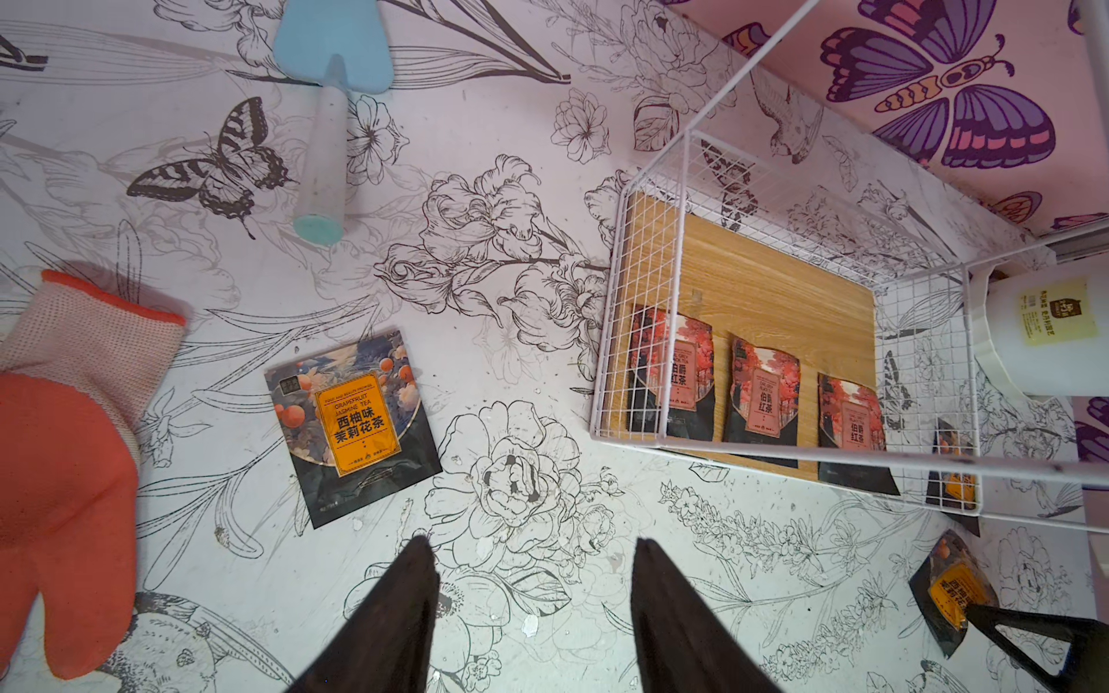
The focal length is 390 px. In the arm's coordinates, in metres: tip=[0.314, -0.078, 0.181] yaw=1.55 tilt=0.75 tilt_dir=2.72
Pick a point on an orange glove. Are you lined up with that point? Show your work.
Orange glove: at (86, 352)
Spot straight below the gripper: (447, 479)
Error right in the picture ≈ -0.185 m
Error up in the picture ≈ 0.065 m
Picture right, in the arm's axes = (cos(yaw), sin(yaw)) = (cos(1.55), sin(1.55)) = (0.021, 1.000)
Picture up, in the arm's axes = (-sin(yaw), cos(yaw)) = (-1.000, 0.021)
Move = error right × picture right + error up × picture up = -0.185 × (0.021, 1.000) + 0.065 × (-1.000, 0.021) = (-0.069, -0.184) m
Goal = tip + move = (0.314, -0.078) + (-0.069, -0.184) = (0.245, -0.262) m
Distance to move = √((-0.069)² + (-0.184)²) = 0.197 m
Lined up (within 0.02 m)? 0.197 ≥ 0.02, so no
